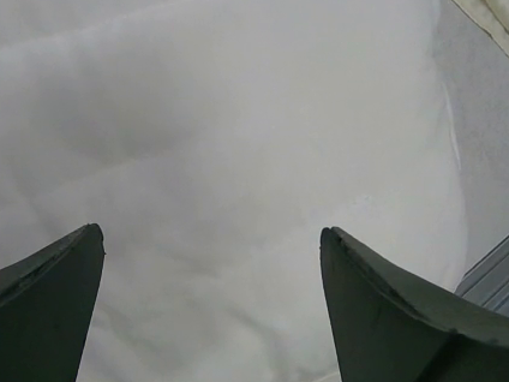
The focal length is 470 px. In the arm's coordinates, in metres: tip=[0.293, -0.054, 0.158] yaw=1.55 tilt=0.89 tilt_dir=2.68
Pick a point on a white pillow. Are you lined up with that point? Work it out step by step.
White pillow: at (192, 71)
Where the gripper would land if lowered vertically: (150, 206)
Error right in the image ≈ 0.018 m
Error up in the image ≈ 0.058 m
Image right, in the arm's axes = (cos(yaw), sin(yaw)) = (cos(1.55), sin(1.55)) = (0.021, 1.000)
Image up, in the arm's axes = (-sin(yaw), cos(yaw)) = (-1.000, 0.021)
Move = error right · image right + error up · image up = 0.018 · (0.021, 1.000) + 0.058 · (-1.000, 0.021) = (-0.058, 0.019) m
Goal = tip + move = (0.293, -0.054) + (-0.058, 0.019) = (0.235, -0.035) m
Length of the move = √((-0.058)² + 0.019²) = 0.061 m
Lined up (within 0.02 m)? 0.061 ≥ 0.02, so no
